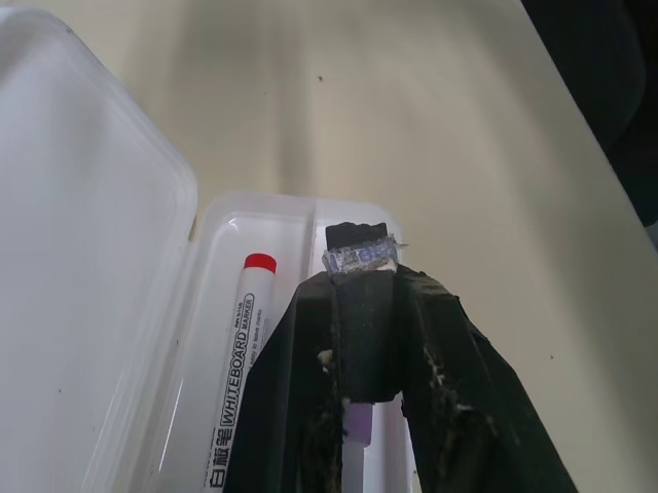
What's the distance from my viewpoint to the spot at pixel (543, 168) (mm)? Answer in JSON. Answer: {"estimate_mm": 232}
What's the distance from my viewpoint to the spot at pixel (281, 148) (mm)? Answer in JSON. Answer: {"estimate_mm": 222}
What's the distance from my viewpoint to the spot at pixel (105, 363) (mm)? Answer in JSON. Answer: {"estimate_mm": 127}
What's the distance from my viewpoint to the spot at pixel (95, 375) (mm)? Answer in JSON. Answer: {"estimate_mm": 123}
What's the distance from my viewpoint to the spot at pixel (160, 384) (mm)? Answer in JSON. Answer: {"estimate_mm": 150}
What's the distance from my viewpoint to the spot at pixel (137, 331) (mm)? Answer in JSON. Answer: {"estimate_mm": 142}
